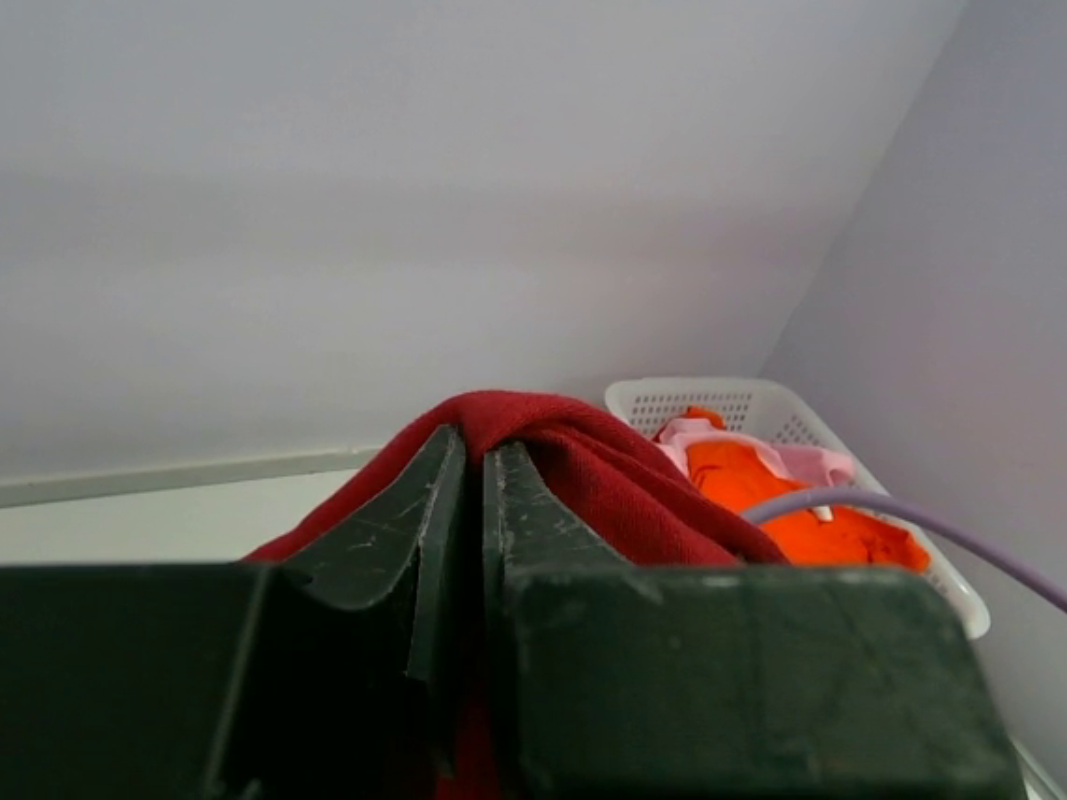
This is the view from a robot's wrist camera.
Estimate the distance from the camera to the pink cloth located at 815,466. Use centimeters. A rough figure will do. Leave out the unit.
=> 78
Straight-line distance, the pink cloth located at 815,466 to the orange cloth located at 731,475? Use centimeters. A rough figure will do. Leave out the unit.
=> 11
